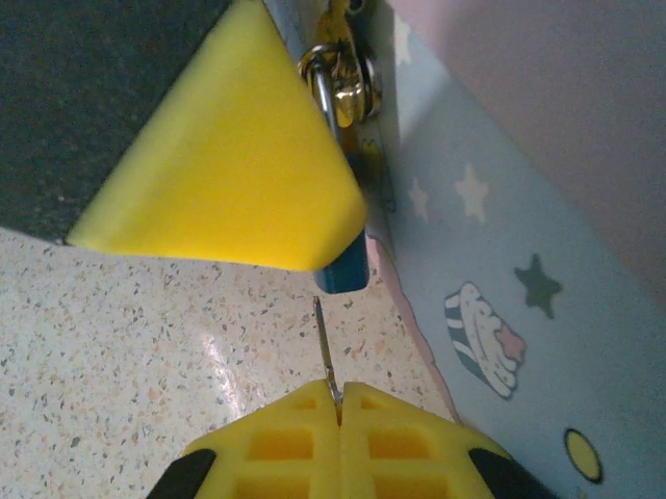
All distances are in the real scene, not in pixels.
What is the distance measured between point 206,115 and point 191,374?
0.144m

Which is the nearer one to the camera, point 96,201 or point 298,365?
point 96,201

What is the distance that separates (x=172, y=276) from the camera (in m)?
0.184

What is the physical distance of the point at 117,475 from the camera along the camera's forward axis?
0.528 feet

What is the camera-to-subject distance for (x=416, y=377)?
5.53 inches

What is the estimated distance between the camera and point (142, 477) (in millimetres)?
158

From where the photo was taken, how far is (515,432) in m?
0.060

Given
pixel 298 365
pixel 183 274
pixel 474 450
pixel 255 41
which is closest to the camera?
pixel 255 41

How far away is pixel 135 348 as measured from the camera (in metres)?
0.177

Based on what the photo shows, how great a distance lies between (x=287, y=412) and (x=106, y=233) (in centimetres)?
4.7

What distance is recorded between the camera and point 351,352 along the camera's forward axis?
5.90 inches

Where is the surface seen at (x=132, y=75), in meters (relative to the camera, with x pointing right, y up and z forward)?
(-0.021, 0.018, 0.042)

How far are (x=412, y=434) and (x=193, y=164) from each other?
5.7 cm

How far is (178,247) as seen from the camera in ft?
0.174

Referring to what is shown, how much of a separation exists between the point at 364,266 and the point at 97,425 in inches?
6.32

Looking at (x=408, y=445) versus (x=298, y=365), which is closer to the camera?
(x=408, y=445)

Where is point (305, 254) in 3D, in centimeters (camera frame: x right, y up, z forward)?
(-0.5, 0.0, 6.5)

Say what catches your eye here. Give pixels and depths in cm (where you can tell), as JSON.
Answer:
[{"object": "lilac cartoon tin", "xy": [500, 218]}, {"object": "key", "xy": [325, 348]}, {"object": "small dark blue padlock", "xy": [346, 272], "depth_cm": 7.2}]
